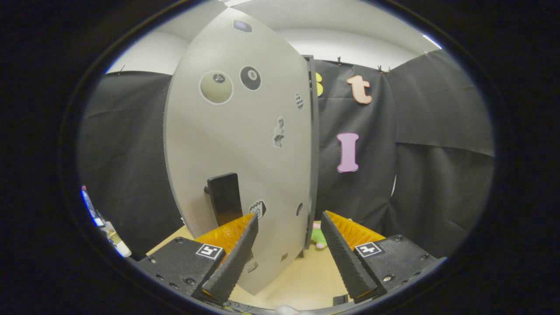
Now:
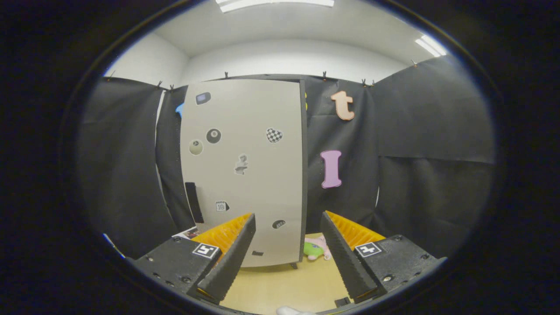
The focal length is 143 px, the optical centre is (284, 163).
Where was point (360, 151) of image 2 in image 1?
[377, 136]
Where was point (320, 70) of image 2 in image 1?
[334, 55]
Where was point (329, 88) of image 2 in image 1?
[345, 72]
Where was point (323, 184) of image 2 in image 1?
[339, 168]
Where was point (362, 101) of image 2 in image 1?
[379, 86]
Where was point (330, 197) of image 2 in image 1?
[346, 183]
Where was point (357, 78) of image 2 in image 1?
[372, 64]
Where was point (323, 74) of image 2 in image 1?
[338, 59]
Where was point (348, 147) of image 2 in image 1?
[366, 131]
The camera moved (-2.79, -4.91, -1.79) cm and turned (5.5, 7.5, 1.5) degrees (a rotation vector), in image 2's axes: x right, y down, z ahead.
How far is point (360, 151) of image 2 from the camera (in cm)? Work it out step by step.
Same point in image 1: (377, 136)
Lens distortion: too large to triangulate
Depth by eye: about 104.0 cm
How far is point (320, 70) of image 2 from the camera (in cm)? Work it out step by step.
Same point in image 1: (334, 55)
Lens distortion: too large to triangulate
Depth by eye: about 101.1 cm
